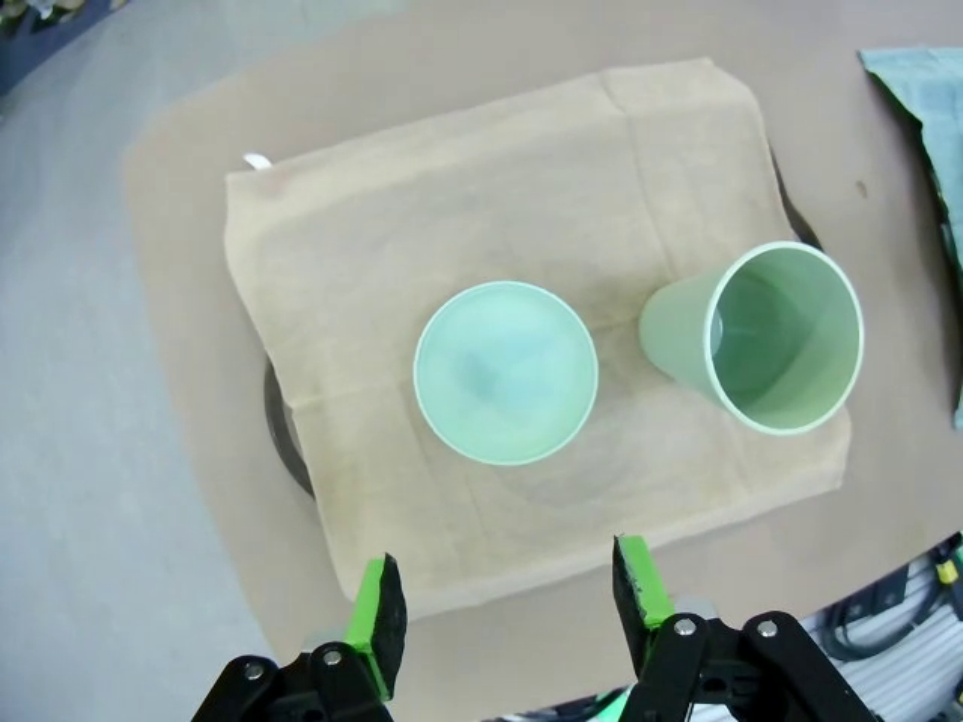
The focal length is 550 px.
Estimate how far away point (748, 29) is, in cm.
38.4
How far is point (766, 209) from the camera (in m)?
0.40
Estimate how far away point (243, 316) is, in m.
0.40
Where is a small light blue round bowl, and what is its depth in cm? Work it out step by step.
Pixel: (506, 361)
Edges: (414, 373), (598, 373)
Size in pixels = 598 - 414 = 184 px
True size ~ 12.7 cm
Distance = focal length * true size / size in pixels = 550 * 12.7 / 184 = 38.0 cm
